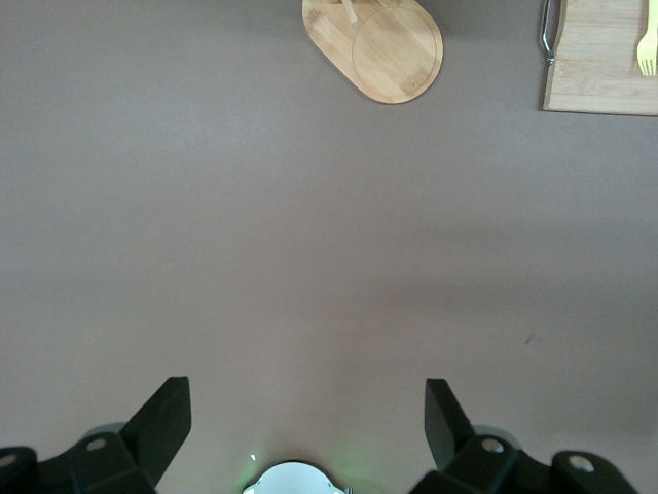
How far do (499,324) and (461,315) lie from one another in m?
0.07

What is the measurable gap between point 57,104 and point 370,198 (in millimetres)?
493

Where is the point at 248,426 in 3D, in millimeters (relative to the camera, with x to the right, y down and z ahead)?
(-148, 308, 699)

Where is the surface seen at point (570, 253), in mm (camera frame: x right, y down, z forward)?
(377, 4, 627)

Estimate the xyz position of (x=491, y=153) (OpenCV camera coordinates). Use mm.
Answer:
(241, -147, 599)

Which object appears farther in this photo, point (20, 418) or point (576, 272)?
point (20, 418)

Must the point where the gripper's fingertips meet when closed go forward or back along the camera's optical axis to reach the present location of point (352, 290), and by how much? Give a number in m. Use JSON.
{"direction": "forward", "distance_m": 0.481}

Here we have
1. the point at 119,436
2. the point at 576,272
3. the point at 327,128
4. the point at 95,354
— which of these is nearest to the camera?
the point at 119,436

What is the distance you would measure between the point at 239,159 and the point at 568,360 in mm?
631

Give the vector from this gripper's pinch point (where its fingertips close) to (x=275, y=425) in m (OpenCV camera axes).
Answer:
(-0.090, 0.243, 0.533)

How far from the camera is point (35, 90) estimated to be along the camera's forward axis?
589 millimetres

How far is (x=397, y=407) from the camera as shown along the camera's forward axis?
27.03 inches

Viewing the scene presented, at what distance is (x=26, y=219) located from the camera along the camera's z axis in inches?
24.78

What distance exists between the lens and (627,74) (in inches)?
21.95

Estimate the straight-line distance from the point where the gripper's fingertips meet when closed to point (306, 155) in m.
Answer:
0.49

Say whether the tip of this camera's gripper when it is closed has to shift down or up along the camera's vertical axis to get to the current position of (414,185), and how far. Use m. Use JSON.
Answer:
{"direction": "up", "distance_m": 0.163}

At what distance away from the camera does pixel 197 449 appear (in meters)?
0.71

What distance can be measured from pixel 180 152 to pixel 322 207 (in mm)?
232

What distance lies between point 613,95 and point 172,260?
0.70 meters

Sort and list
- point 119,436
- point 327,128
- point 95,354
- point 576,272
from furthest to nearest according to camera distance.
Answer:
point 95,354
point 576,272
point 327,128
point 119,436

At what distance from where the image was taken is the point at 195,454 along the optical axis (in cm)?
71.2

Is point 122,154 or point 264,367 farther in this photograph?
point 264,367

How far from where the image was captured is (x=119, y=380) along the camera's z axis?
2.245ft

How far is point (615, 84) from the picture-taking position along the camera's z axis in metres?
0.56

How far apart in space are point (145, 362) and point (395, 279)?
17.56 inches

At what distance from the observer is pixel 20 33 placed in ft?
1.88

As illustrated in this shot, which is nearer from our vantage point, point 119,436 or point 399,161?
point 119,436
